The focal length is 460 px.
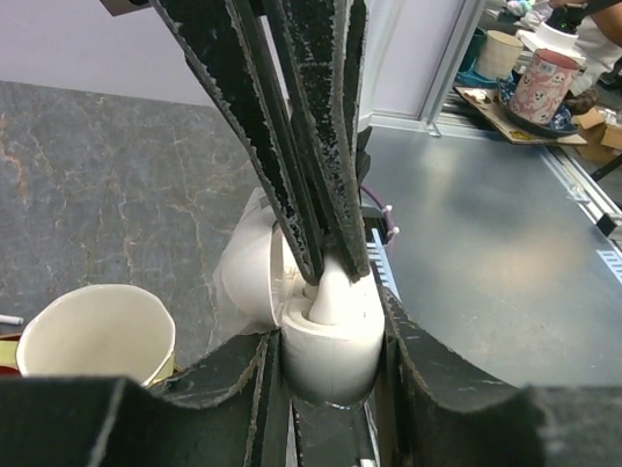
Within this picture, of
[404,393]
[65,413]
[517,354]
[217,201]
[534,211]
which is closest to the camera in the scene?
[65,413]

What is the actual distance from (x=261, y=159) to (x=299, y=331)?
37 millimetres

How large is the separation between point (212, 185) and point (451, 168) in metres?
0.377

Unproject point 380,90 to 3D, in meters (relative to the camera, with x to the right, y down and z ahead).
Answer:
(0.120, -0.245, 0.776)

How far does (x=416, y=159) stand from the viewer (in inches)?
28.17

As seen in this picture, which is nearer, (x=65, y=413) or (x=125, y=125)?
(x=65, y=413)

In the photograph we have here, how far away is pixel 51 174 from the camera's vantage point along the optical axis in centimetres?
53.4

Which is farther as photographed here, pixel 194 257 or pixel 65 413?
pixel 194 257

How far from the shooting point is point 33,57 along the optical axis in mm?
672

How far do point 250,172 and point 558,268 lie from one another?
0.430 meters

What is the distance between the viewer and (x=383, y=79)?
763 mm

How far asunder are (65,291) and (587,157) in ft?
9.353

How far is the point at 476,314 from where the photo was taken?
0.494m

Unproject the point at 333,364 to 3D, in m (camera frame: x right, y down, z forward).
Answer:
(0.005, 0.028, 0.096)

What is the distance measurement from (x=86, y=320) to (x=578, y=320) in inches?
20.19

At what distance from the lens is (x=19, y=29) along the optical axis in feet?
2.124

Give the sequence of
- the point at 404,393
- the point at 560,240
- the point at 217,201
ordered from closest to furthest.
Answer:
the point at 404,393 → the point at 217,201 → the point at 560,240

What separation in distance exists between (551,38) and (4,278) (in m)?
1.335

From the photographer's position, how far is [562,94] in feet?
2.683

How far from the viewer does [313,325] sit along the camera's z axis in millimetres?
97

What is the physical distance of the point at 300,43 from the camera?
81mm

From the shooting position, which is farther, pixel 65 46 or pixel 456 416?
pixel 65 46

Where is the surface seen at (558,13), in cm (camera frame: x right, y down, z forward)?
(67.1, -59.8, 118.6)
